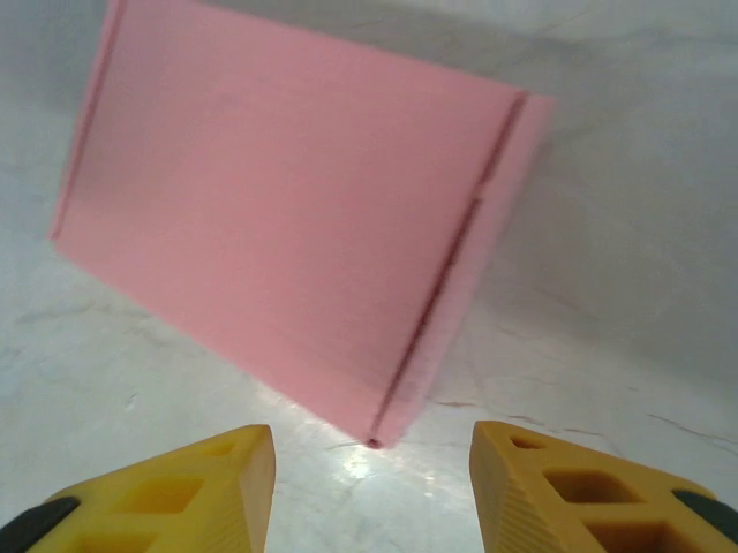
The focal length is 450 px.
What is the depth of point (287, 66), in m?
0.13
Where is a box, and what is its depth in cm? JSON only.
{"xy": [288, 242], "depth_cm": 13.3}
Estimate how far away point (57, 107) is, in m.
0.23
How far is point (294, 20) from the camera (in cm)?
17.9
